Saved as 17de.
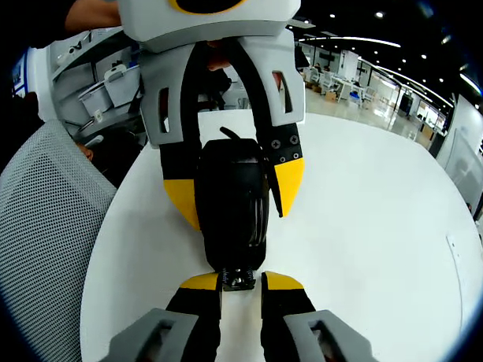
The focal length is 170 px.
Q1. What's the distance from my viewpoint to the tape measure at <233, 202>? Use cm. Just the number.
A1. 9.5

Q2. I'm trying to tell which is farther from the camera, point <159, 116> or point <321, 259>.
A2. point <321, 259>

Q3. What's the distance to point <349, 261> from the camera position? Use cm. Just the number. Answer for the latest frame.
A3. 12.3

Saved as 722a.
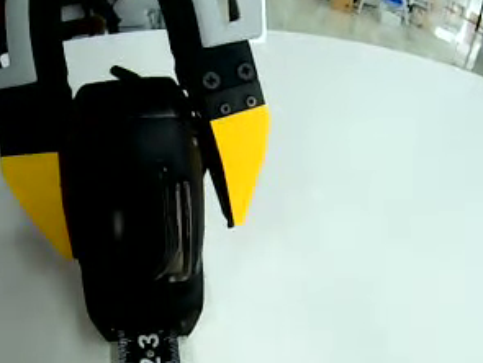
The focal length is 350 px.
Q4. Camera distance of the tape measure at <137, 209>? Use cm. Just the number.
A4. 9.5

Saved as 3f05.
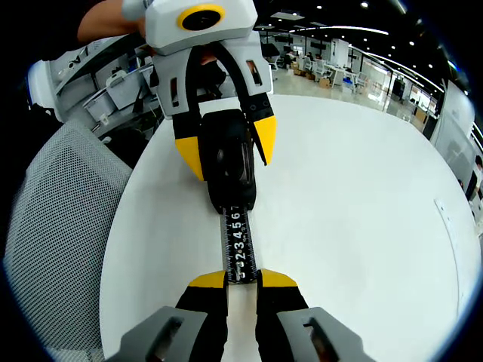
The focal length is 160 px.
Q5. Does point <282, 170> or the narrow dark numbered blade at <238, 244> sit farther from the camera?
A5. point <282, 170>

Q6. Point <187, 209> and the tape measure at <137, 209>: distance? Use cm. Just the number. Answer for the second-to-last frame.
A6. 1.5

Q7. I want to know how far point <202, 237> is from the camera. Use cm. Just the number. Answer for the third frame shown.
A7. 14.6

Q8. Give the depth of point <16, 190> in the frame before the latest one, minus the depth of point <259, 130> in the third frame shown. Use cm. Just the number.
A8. -3.0

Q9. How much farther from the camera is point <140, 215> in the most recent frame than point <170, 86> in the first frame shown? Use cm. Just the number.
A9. 8.1

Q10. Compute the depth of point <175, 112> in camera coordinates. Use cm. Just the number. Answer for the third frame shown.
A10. 12.2

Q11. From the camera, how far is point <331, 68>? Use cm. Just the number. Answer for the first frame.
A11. 380.1

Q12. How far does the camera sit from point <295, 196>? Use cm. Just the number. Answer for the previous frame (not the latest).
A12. 19.9

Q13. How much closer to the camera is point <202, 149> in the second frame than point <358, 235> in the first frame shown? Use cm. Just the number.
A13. 2.2

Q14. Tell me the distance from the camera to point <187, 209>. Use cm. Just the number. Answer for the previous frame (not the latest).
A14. 10.1

